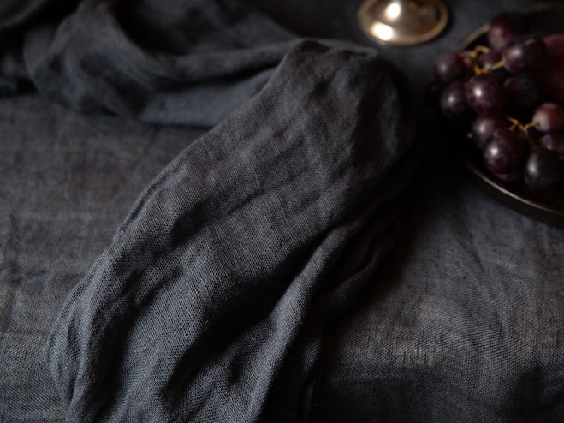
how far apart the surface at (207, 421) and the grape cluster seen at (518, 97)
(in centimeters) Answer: approximately 23.5 centimeters
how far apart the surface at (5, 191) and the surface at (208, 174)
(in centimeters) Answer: approximately 12.4 centimeters
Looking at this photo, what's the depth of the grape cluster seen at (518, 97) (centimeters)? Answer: approximately 78.7 centimeters
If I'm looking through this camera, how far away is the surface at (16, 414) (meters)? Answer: approximately 0.714 meters
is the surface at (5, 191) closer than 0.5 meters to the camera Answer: no
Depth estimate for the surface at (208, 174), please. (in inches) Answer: approximately 29.3 inches
